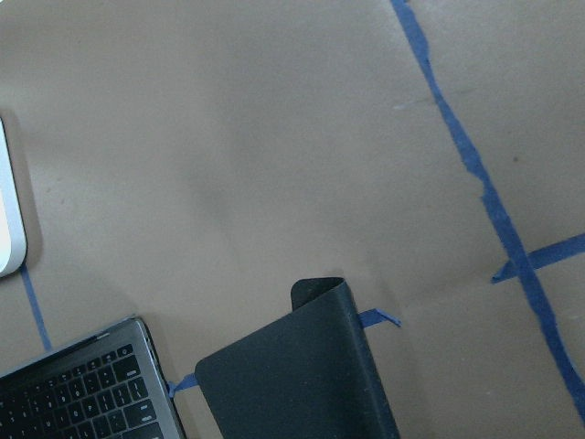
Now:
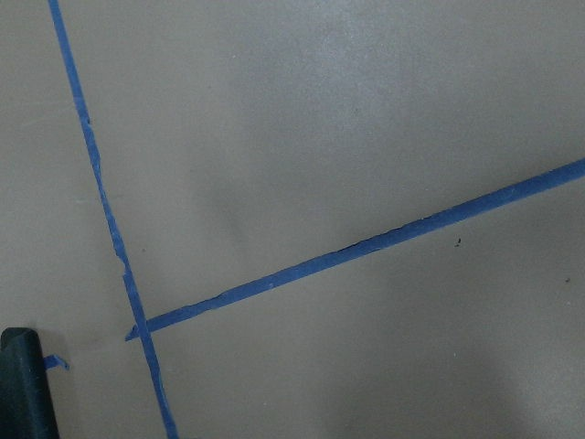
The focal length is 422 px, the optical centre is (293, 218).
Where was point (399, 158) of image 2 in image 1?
out of view
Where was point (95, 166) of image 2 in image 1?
[421, 57]
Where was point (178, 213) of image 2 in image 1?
[572, 102]
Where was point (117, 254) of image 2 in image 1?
[468, 169]
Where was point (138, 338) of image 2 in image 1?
[515, 278]
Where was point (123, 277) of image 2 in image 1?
[482, 198]
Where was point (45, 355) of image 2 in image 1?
[361, 310]
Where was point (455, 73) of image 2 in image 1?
out of view
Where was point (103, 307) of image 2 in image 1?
[451, 242]
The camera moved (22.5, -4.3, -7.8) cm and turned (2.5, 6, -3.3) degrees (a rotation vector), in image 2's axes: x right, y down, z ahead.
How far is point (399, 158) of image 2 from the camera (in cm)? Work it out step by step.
Same point in image 1: out of view, so can't triangulate
Estimated depth ≈ 28.7 cm
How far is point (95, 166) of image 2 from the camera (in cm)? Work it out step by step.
Same point in image 1: (421, 57)
Lens distortion: small
Without the rotation = (421, 57) rotated by (-2.5, -6, 3.3) degrees = (381, 88)
Shift in x = 381 - 95 = 286 px
Pixels from centre = 381 - 293 = 88 px
Depth = (focal length · move right - pixels from centre · move ahead) / shift = (422 · 22.5 - 88 · (-7.8)) / 286 = (9495 - (-686.4)) / 286 = 10181.4 / 286 = 35.6 cm
